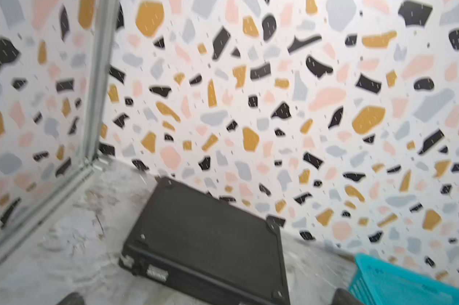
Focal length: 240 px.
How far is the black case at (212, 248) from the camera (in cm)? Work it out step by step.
True size ≈ 27.7 cm
Edge pixels: (138, 218), (286, 279)
Apparent size = sqrt((286 - 138)^2 + (279 - 218)^2) = 160 px
Depth = focal length * true size / apparent size = 240 * 27.7 / 160 = 41.5 cm
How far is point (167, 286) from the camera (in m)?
0.398
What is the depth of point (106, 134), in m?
0.602
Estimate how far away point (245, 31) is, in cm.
45.9
